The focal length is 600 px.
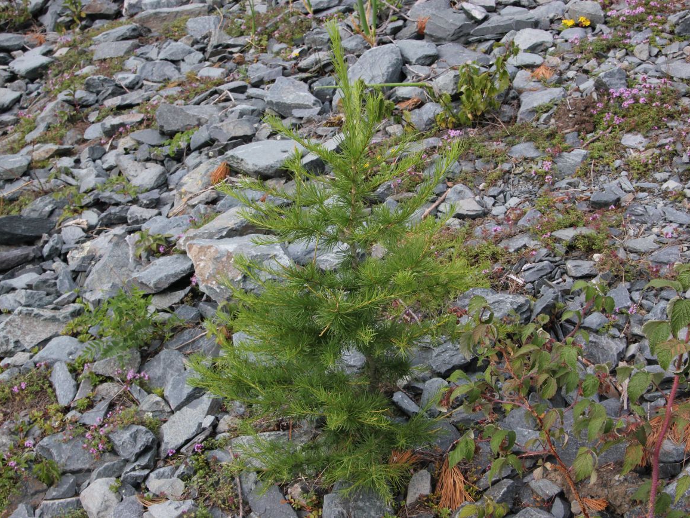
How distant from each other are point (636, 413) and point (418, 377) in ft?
4.26

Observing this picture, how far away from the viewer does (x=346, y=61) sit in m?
6.88

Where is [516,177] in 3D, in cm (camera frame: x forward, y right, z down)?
(480, 137, -65)

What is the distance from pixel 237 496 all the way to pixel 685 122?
13.9 feet

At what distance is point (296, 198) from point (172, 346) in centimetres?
210

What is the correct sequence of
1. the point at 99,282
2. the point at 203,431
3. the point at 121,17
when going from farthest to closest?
the point at 121,17 > the point at 99,282 > the point at 203,431

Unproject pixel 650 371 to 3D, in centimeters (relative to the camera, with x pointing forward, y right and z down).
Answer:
(321, 164, 60)

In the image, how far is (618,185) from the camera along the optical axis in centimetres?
443

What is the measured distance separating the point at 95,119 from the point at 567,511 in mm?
7080

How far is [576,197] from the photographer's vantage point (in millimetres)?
4438

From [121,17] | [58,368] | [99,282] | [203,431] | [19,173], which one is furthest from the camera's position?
[121,17]

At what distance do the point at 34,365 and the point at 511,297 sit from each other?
343cm

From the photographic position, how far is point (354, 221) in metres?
2.76

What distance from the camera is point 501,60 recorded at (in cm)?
533

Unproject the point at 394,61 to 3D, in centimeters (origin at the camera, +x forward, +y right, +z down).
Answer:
(627, 51, -205)

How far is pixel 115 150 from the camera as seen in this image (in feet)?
22.6

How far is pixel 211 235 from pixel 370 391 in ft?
7.38

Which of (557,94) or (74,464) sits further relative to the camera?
(557,94)

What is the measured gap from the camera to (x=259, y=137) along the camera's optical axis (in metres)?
6.23

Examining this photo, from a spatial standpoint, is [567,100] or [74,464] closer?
[74,464]

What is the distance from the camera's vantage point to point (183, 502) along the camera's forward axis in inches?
127

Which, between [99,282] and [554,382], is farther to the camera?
[99,282]

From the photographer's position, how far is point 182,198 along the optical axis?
5744 mm
